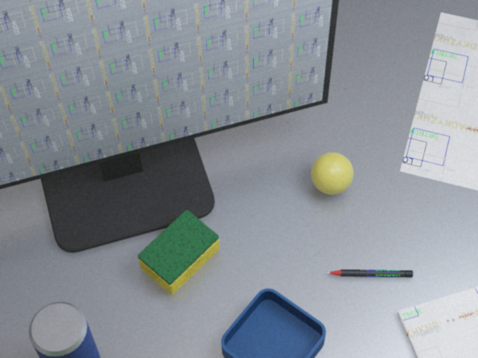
What's the straight distance from the can seen at (62, 333) over to the ball seen at (331, 173)? Tell me briefly.
Looks like 0.41 meters.
What's the depth to the tray seen at (273, 330)? Tell me briefly.
Estimated at 1.21 meters.
the camera and pixel (194, 212) less than 3 meters apart? (Y/N)
Y
Does the can seen at (62, 333) or the ball seen at (331, 173) sit farther from the camera? Tell me briefly.
That's the ball.
